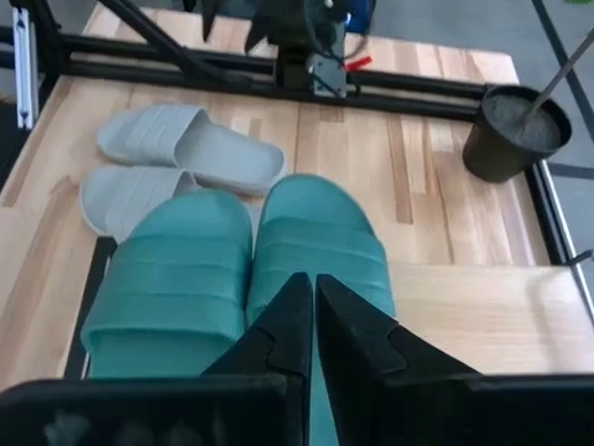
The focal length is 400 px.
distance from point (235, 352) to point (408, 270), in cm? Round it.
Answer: It comes to 30 centimetres.
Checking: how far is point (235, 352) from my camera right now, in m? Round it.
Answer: It's roughly 0.06 metres from the lens.
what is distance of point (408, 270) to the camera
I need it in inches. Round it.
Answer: I'd estimate 14 inches.
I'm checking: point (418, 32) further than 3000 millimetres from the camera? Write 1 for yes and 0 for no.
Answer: 0
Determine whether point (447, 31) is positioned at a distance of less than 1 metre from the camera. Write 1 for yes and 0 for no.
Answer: 0
